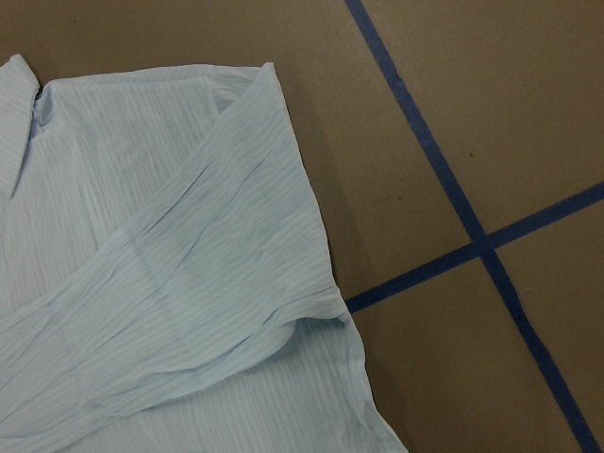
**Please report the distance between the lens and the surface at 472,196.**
Roughly 289 mm.

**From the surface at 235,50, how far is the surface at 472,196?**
approx 209 mm

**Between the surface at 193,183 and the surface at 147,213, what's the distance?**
Around 45 mm, point to point.

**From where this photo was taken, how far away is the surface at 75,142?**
It's about 366 mm away.

